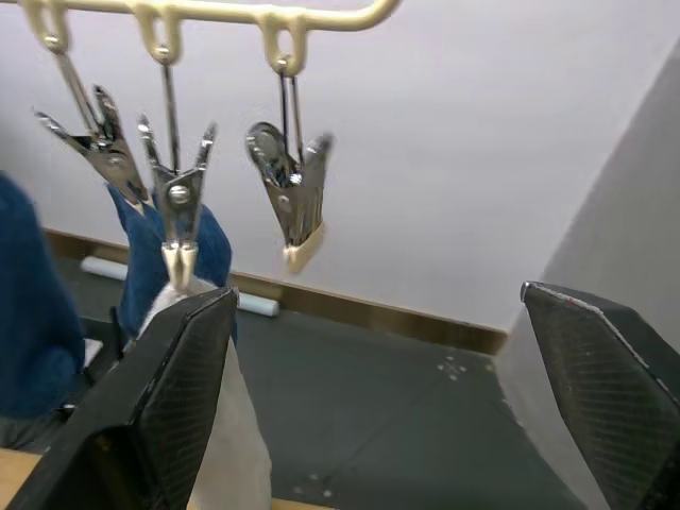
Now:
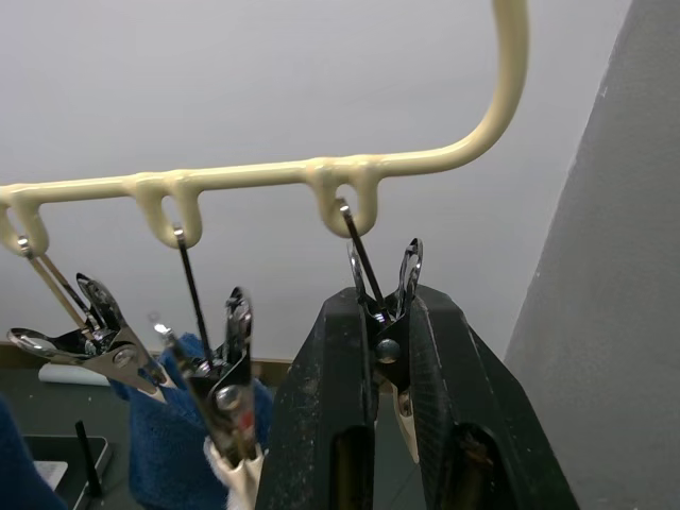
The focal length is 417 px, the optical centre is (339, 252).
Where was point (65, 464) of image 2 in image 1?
[100, 343]
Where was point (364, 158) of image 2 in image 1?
moved
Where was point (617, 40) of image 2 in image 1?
out of view
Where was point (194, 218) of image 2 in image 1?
moved
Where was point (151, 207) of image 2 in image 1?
moved
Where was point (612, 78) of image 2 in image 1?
out of view
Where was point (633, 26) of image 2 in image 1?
out of view
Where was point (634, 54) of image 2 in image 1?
out of view
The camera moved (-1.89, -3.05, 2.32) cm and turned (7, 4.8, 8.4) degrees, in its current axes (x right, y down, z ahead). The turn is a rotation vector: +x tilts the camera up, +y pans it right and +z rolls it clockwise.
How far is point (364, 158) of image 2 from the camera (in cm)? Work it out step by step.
Match in image 1: it moved, so can't triangulate
Depth by eye ~ 11.4 cm
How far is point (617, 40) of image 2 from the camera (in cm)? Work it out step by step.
Match in image 1: out of view, so can't triangulate
Depth by eye ~ 66.0 cm
